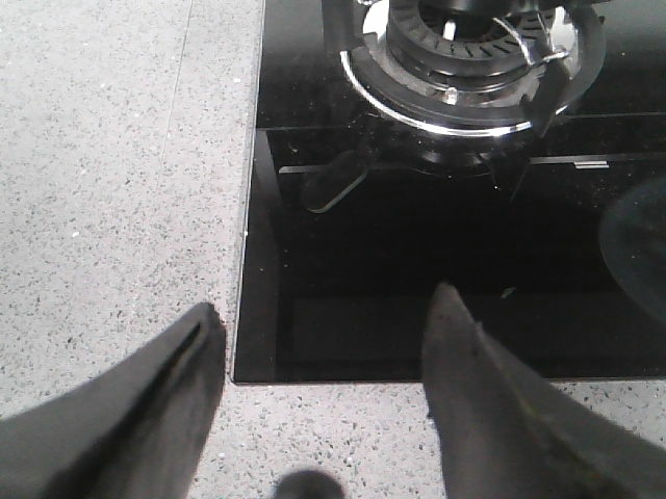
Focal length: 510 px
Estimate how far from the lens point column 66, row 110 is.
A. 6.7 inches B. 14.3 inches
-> B
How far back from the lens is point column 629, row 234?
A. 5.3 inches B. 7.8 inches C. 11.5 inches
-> C
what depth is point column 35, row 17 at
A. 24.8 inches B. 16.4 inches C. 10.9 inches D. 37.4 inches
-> B
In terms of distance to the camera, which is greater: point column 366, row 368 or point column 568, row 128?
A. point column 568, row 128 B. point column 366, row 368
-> A
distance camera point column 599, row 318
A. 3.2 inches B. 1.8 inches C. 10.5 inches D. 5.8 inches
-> C
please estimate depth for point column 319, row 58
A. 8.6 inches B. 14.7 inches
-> B
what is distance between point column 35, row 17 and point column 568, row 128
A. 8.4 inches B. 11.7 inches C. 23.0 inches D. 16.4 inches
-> D
